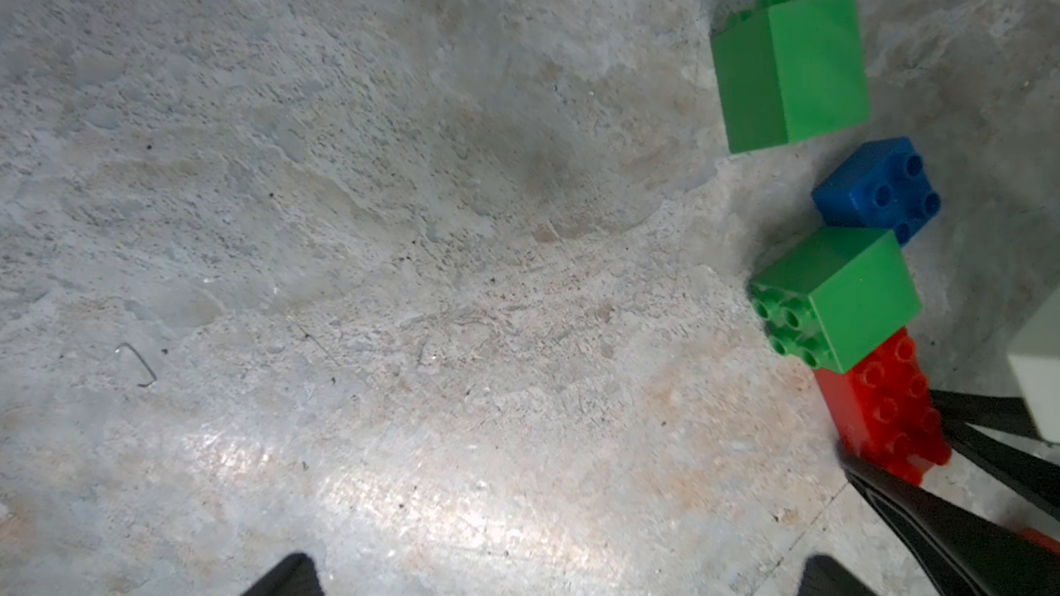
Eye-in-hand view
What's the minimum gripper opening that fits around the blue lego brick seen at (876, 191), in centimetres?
Best guess: 3.5 centimetres.
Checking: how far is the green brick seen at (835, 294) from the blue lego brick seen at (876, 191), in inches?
My estimate is 1.6 inches.
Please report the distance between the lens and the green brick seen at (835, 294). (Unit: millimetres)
170 millimetres.
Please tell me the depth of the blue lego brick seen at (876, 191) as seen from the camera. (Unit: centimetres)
It's roughly 18.0 centimetres from the lens.
